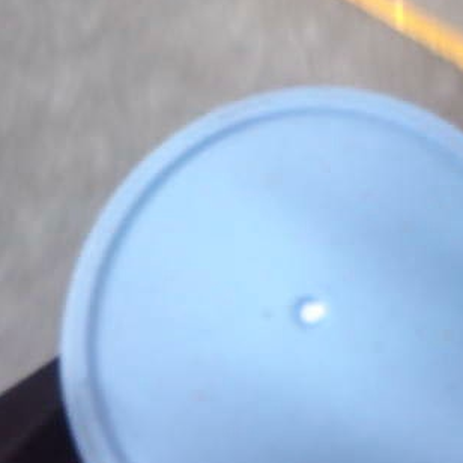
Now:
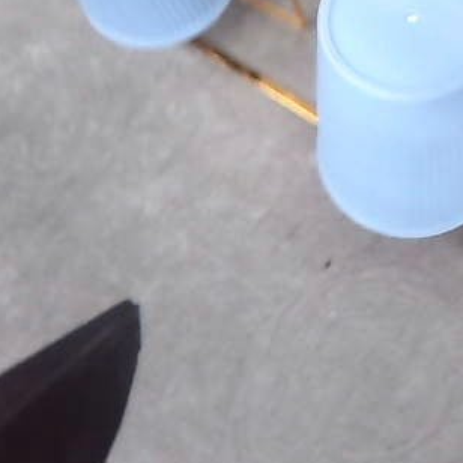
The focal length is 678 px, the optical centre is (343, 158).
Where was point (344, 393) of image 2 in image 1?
hidden
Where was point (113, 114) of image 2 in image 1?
out of view
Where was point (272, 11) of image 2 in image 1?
out of view
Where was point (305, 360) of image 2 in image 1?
hidden
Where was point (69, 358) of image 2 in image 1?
on the gripper
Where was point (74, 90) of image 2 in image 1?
out of view
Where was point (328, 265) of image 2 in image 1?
hidden
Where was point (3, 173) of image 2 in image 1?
out of view
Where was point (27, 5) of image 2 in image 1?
out of view
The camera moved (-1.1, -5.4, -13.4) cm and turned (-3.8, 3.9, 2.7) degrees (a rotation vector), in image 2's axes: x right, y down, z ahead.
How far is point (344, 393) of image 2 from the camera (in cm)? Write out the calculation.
Match in image 1: hidden, so can't triangulate
Depth ≈ 31.3 cm
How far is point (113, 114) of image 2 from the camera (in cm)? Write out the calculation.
Match in image 1: out of view, so can't triangulate
Depth ≈ 37.5 cm
